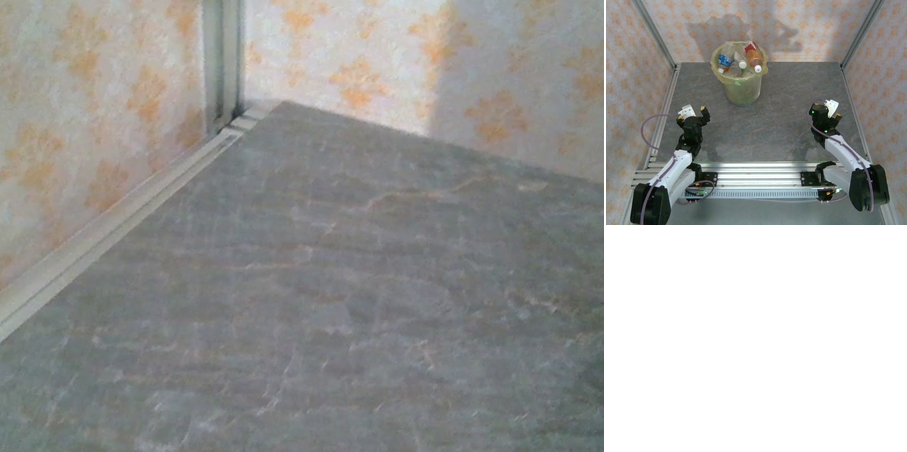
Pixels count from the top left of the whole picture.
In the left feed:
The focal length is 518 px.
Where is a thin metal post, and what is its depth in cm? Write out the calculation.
Pixel: (222, 45)
Edge pixels: (204, 57), (243, 57)
Size in pixels = 243 - 204 = 39 px
True size ~ 4.2 cm
Depth = focal length * true size / size in pixels = 518 * 4.2 / 39 = 55.8 cm
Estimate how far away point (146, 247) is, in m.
0.361
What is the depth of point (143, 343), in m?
0.297
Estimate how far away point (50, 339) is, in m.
0.293
